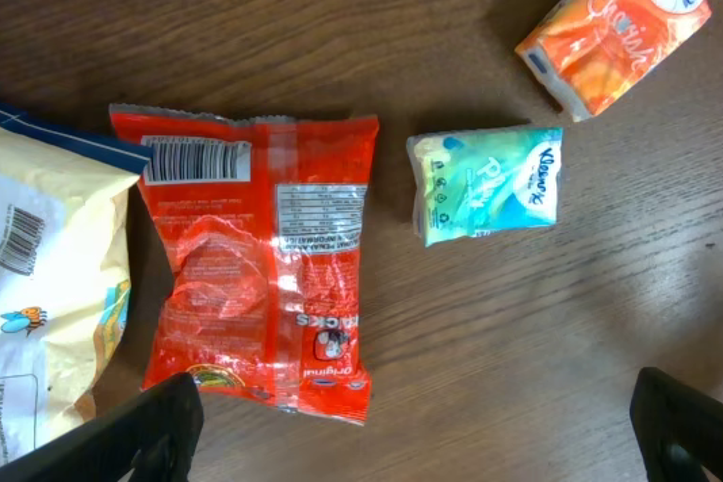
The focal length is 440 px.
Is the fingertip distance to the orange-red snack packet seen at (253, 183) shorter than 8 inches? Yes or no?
Yes.
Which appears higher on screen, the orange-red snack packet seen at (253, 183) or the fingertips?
The orange-red snack packet seen at (253, 183).
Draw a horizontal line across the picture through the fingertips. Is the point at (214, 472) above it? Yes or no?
No.
